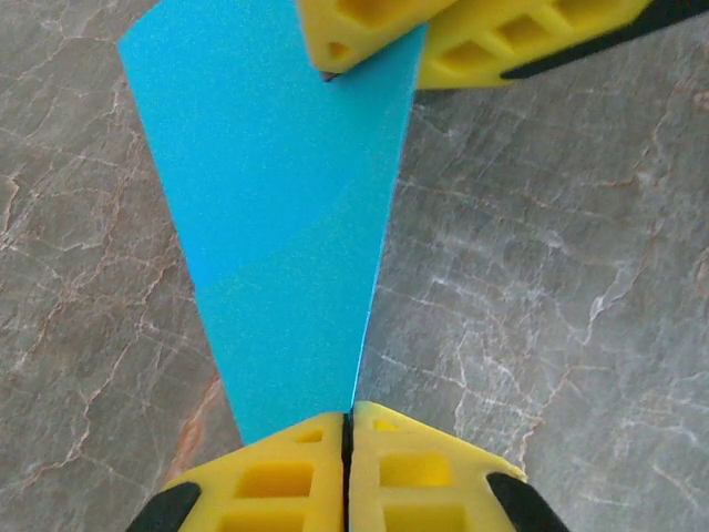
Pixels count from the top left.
1. Before approaching the blue paper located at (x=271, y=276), how far must I move horizontally and vertically to be lined up in millimeters?
left 24; up 16
2. If we only count the gripper's forward direction, how far is the blue paper from the fingertips in millimeters?
41
